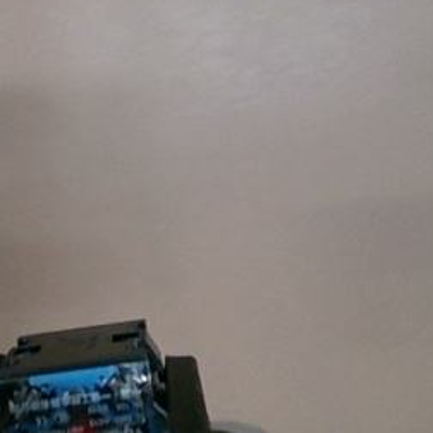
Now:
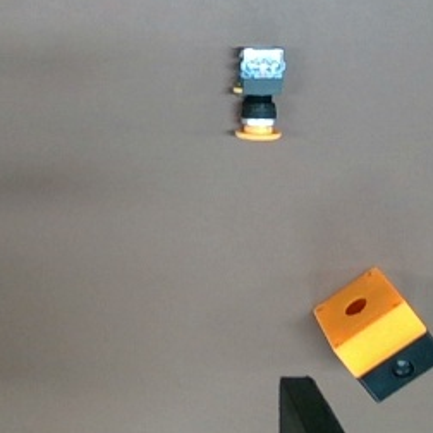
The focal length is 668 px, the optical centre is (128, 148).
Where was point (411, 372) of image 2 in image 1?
out of view
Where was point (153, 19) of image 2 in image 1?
[259, 200]
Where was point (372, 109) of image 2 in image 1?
out of view
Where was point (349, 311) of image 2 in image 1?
out of view
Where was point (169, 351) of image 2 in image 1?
out of view
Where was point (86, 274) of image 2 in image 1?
out of view
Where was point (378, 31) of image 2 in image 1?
out of view
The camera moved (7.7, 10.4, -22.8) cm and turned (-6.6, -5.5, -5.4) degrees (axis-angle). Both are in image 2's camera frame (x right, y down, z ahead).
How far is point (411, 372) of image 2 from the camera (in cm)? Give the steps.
Match in image 1: out of view, so can't triangulate
Depth ≈ 54.7 cm
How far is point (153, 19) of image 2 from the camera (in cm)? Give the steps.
Match in image 1: (259, 200)
Lens distortion: small
Without the rotation = (259, 200) rotated by (6.6, 5.5, 5.4) degrees = (324, 139)
Disparity in x = 324 - 153 = 171 px
Pixels from centre = 324 - 128 = 196 px
Depth = (focal length * move right - pixels from centre * move ahead) / disparity = (668 * 7.7 - 196 * (-22.8)) / 171 = (5143.6 - (-4468.8)) / 171 = 9612.4 / 171 = 56.2 cm
